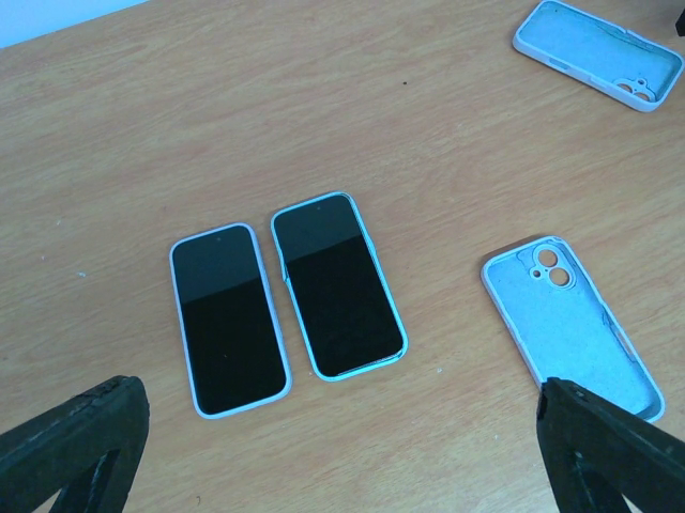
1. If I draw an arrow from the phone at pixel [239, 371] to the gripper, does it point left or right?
right
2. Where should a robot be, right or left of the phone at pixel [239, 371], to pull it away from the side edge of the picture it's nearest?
right
